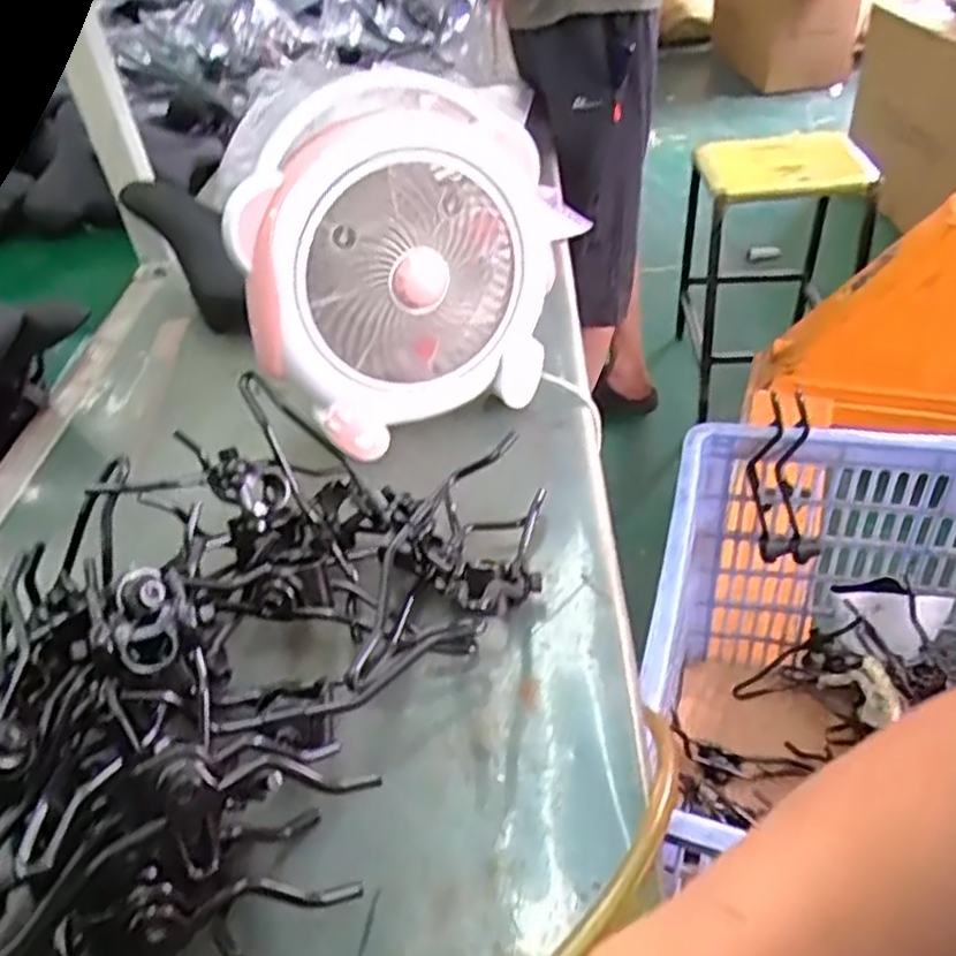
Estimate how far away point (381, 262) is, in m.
0.60
